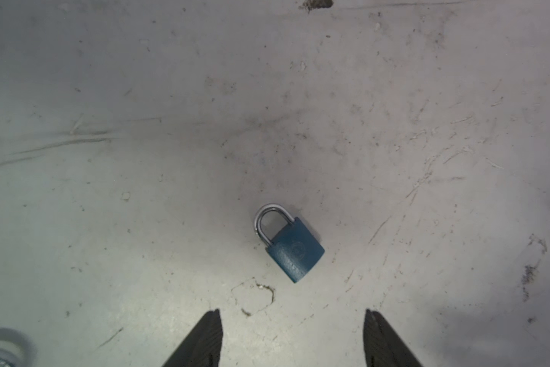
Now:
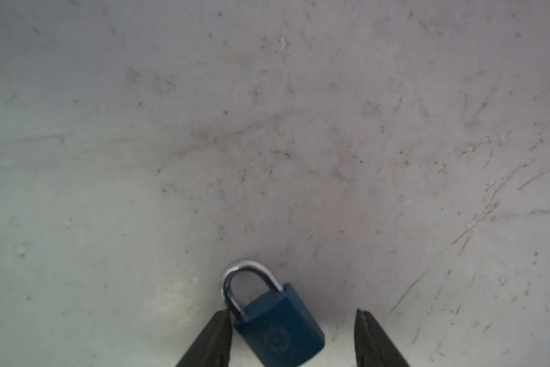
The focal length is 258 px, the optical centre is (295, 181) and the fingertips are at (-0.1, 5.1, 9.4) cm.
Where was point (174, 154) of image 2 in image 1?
[233, 133]
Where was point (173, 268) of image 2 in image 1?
[229, 210]
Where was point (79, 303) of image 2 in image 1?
[164, 235]
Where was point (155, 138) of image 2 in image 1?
[221, 122]
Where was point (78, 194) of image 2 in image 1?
[168, 158]
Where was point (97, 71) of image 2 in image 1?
[186, 77]
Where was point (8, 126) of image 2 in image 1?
[124, 110]
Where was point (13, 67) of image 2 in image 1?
[131, 71]
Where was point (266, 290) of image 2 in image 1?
[285, 223]
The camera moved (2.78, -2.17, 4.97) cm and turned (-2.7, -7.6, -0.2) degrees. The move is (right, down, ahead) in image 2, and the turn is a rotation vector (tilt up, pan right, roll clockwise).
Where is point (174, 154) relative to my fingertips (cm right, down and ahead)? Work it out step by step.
In image 1: (233, 133)
Lens distortion: small
With the camera's turn undone = (233, 133) rotated by (2.7, 7.6, 0.2) degrees = (268, 121)
Shift in x = 268 - 174 = 94 px
Pixels from centre = 268 - 295 = -27 px
Depth = (focal length * move right - pixels from centre * move ahead) / shift = (258 * 2.78 - (-27) * 4.97) / 94 = (717.24 - (-134.19)) / 94 = 851.43 / 94 = 9.1 cm
Right of the camera = (x - centre x) * depth / focal length = (174 - 295) * 9.1 / 258 = -4.3 cm
Down from the camera = (y - centre y) * depth / focal length = (154 - 181) * 9.1 / 258 = -1.0 cm
Offset = (right, down, depth) - fingertips = (-4.3, -1.0, 9.1) - (-0.1, 5.1, 9.4) = (-4.2, -6.1, -0.3) cm
Would closing now pinch that exact spot? no
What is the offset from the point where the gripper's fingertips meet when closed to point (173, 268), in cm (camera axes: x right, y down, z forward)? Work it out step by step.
In image 1: (229, 210)
Lens distortion: small
With the camera's turn undone = (229, 210) rotated by (2.7, 7.6, 0.2) degrees = (265, 197)
Shift in x = 265 - 173 = 92 px
Pixels from centre = 265 - 295 = -30 px
Depth = (focal length * move right - pixels from centre * move ahead) / shift = (258 * 2.78 - (-30) * 4.97) / 92 = (717.24 - (-149.1)) / 92 = 866.34 / 92 = 9.4 cm
Right of the camera ~ -4.5 cm
Down from the camera ~ 3.0 cm
Offset = (right, down, depth) - fingertips = (-4.5, 3.0, 9.4) - (-0.1, 5.1, 9.4) = (-4.4, -2.1, 0.0) cm
Would closing now pinch that exact spot? no
